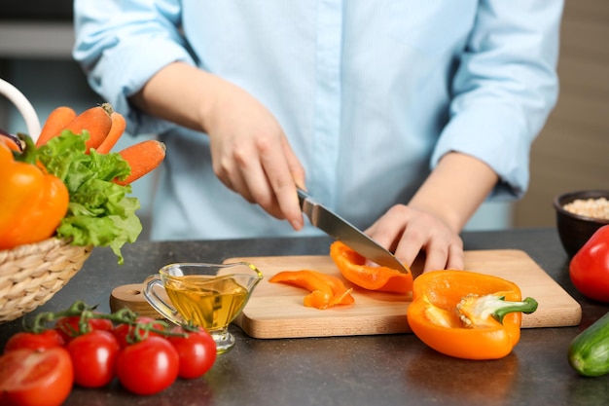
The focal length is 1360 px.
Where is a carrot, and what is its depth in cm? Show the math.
Location: (142, 159)
Endpoints: (116, 182), (161, 142)
Apparent size = √((161 - 116)² + (182 - 142)²) = 60 px
Actual size ≈ 4.7 cm
Depth = focal length × actual size / apparent size = 1360 × 4.7 / 60 = 106.5 cm
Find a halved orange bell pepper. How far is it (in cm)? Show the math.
Location: (467, 313)
Endpoints: (410, 305), (519, 321)
Apparent size = √((519 - 410)² + (321 - 305)²) = 110 px
Actual size ≈ 8.4 cm
Depth = focal length × actual size / apparent size = 1360 × 8.4 / 110 = 103.9 cm
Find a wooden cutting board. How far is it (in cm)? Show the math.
Location: (385, 308)
Endpoints: (242, 311), (563, 290)
Apparent size = √((563 - 242)² + (311 - 290)²) = 322 px
Actual size ≈ 25.7 cm
Depth = focal length × actual size / apparent size = 1360 × 25.7 / 322 = 108.5 cm
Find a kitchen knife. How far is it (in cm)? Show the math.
Location: (346, 233)
Endpoints: (298, 197), (407, 273)
Apparent size = √((407 - 298)² + (273 - 197)²) = 133 px
Actual size ≈ 11.3 cm
Depth = focal length × actual size / apparent size = 1360 × 11.3 / 133 = 115.5 cm
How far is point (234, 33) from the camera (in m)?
1.35
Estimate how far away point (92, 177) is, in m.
0.99
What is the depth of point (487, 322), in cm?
101.4
